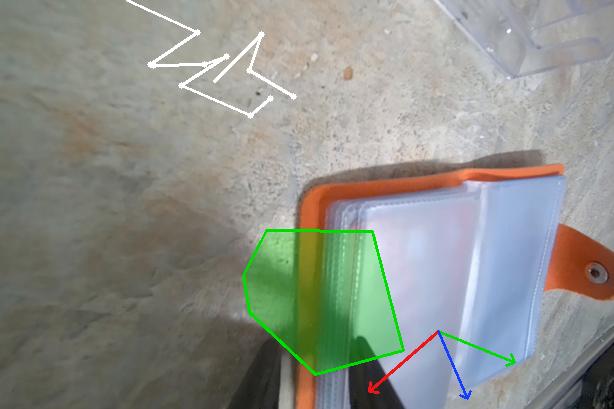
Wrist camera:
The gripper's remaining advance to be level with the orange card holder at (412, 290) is 0.021 m.
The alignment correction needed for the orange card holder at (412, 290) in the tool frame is 0.038 m to the right and 0.003 m up.
